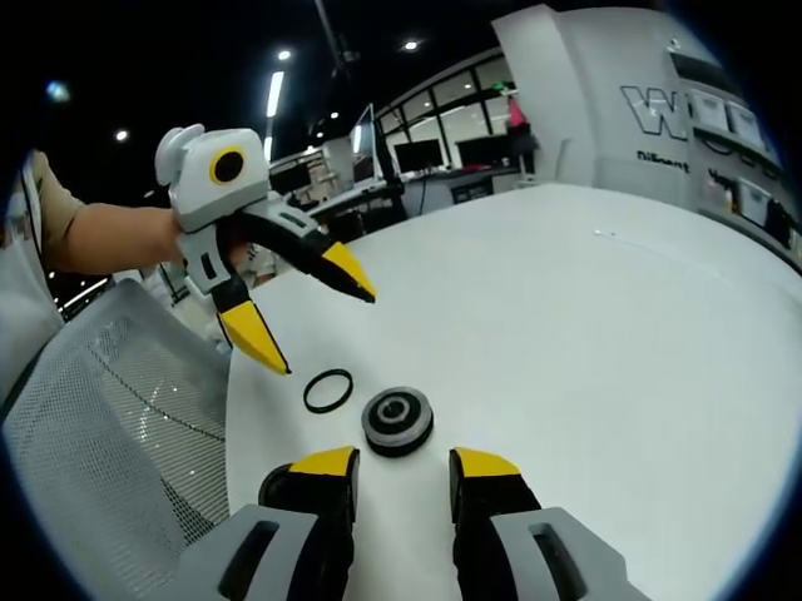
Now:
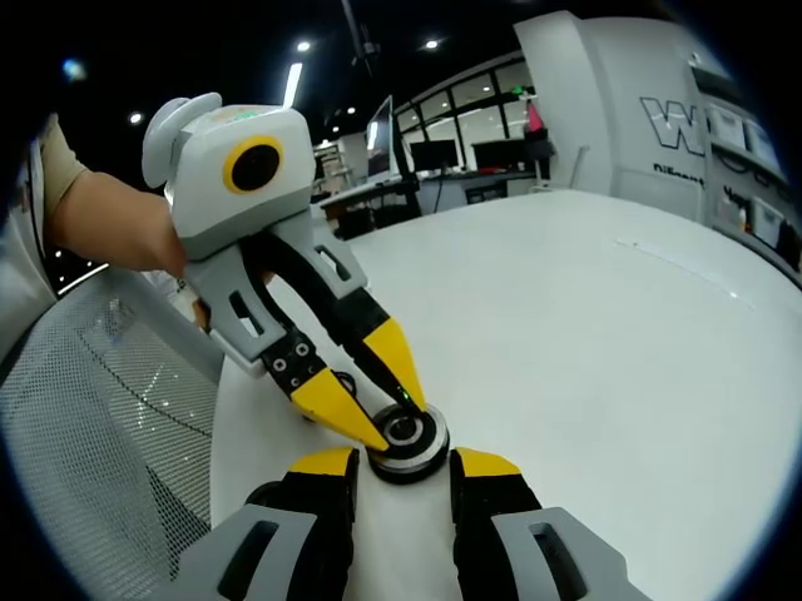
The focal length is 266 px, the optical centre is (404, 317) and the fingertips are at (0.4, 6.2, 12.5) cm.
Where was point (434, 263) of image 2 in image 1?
[421, 264]
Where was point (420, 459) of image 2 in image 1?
[409, 433]
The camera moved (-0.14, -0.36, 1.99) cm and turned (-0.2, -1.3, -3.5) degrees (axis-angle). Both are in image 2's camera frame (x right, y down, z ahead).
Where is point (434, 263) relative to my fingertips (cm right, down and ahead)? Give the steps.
In image 1: (421, 264)
Lens distortion: small
Without the rotation = (421, 264) rotated by (0.2, 1.3, 3.5) degrees = (430, 264)
Parallax in x = 430 − 434 = -4 px, too small to triangulate
Depth ≈ 34.2 cm
Right of the camera ≈ 3.9 cm
Down from the camera ≈ -7.1 cm
From the fingertips = (right, down, depth) − fingertips = (3.9, -7.1, 34.2) − (0.4, 6.2, 12.5) = (3.5, -13.3, 21.7) cm
Is that point where the fingertips would close? no
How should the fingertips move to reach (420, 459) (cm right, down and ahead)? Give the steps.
In image 1: (409, 433)
Lens distortion: too large to triangulate
Depth ≈ 10.6 cm
Right of the camera ≈ 0.7 cm
Down from the camera ≈ 6.3 cm
From the fingertips = (right, down, depth) − fingertips = (0.7, 6.3, 10.6) − (0.4, 6.2, 12.5) = (0.3, 0.1, -1.9) cm
Is that point where the fingertips would close? yes
